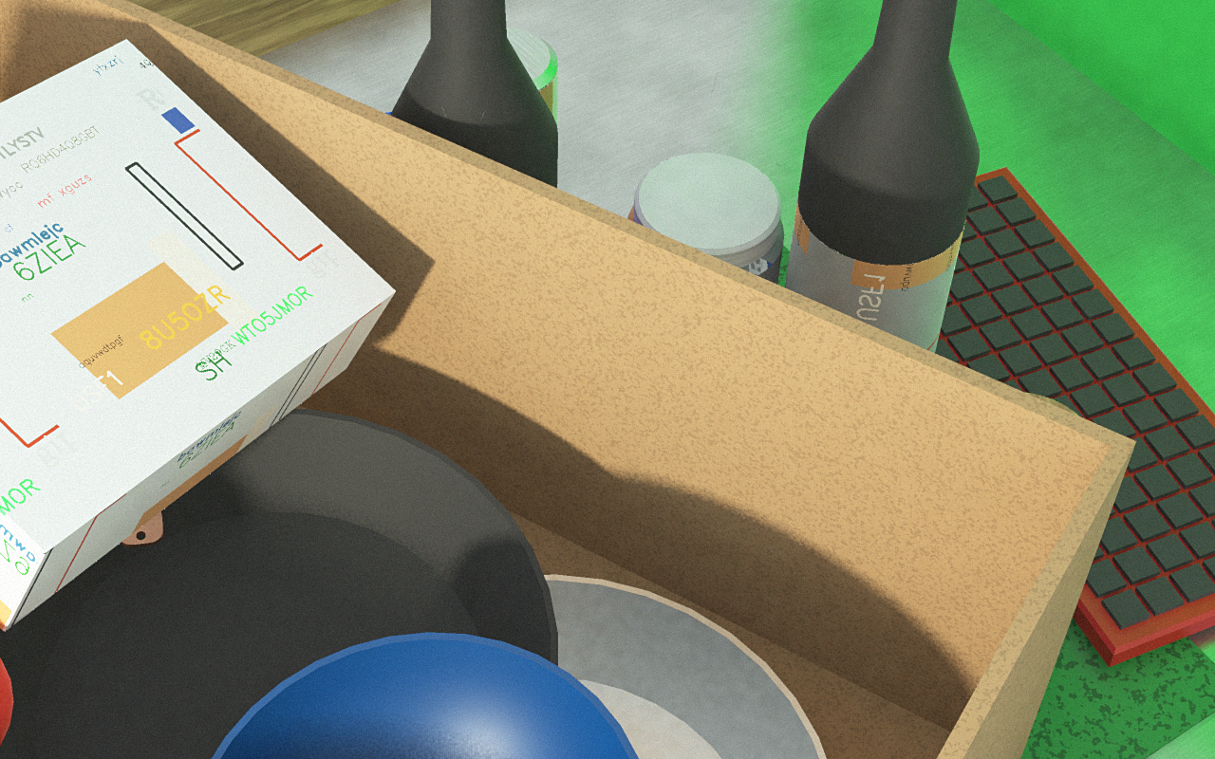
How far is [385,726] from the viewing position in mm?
749

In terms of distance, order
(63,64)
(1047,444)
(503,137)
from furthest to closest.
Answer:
(63,64) → (503,137) → (1047,444)

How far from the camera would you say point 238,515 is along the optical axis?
0.88 metres

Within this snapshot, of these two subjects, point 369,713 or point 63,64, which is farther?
point 63,64

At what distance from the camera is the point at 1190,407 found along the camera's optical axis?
1.00m

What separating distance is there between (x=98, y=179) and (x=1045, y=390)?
48.3cm

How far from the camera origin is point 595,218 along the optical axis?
0.79 meters

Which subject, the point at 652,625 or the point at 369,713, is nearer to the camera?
the point at 369,713

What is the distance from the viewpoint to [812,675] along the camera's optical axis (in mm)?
906

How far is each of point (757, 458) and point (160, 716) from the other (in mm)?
268

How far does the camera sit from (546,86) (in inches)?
38.60

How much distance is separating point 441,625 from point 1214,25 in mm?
584

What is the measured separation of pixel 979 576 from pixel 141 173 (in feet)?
1.23

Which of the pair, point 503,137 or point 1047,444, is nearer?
point 1047,444

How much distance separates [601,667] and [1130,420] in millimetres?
305

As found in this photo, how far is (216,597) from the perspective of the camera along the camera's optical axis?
2.789ft

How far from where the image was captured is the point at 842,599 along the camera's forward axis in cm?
86.5

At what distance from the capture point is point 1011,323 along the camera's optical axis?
1.04 m

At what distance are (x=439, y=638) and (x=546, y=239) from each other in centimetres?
17.4

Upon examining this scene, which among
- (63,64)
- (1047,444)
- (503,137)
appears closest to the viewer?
(1047,444)

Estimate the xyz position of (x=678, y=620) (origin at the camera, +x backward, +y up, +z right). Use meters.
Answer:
(-0.874, -0.106, 0.031)

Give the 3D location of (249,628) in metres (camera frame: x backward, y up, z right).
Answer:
(-0.842, -0.105, -0.152)

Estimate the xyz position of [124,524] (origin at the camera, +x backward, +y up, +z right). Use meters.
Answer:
(-0.748, -0.054, -0.182)
